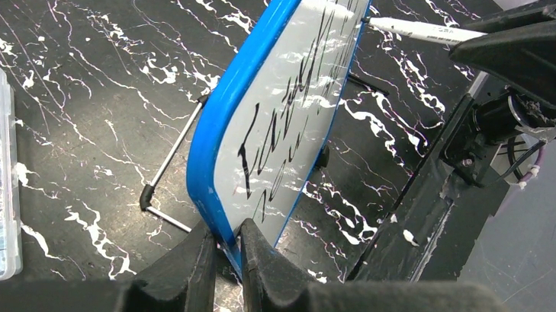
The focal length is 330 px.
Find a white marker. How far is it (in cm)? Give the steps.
Position in the image: (432, 33)
Endpoints: (366, 21), (469, 39)
Size in pixels = sqrt((469 - 366)**2 + (39 - 21)**2) = 105 px
Actual size ~ 6.9 cm
Depth = focal length * actual size / size in pixels = 330 * 6.9 / 105 = 21.7 cm
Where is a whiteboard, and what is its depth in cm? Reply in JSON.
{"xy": [237, 192], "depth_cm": 10.9}
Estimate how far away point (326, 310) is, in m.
0.03
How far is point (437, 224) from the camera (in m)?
0.44
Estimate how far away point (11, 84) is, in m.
0.35
